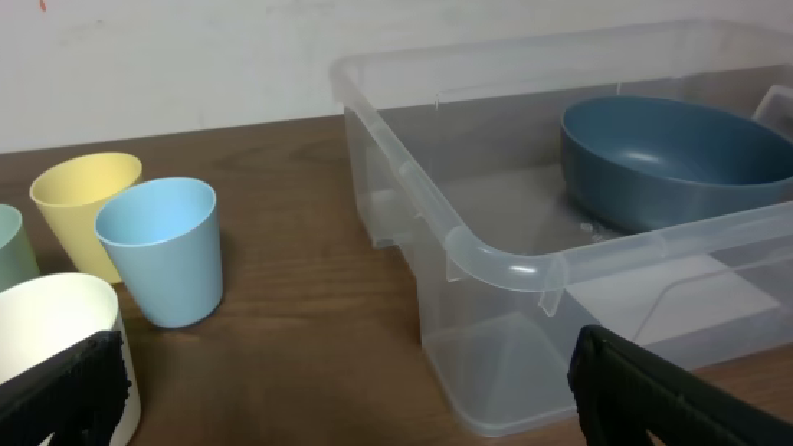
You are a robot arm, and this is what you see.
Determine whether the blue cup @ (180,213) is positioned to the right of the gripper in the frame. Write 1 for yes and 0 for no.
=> 0
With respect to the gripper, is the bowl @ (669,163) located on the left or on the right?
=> Right
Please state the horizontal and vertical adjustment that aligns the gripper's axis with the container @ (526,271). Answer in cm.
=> Right: 7 centimetres, then down: 3 centimetres
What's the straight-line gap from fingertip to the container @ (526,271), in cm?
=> 10 centimetres
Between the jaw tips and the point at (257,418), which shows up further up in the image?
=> The jaw tips
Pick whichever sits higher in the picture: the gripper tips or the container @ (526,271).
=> The container @ (526,271)
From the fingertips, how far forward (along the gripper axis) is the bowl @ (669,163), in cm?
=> 31 centimetres
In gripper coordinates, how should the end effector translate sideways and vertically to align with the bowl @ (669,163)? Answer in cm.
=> Right: 30 centimetres, then down: 9 centimetres
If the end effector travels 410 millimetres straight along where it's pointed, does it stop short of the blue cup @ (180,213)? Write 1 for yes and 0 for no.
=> 0
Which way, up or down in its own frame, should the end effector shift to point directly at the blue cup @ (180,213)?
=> Down
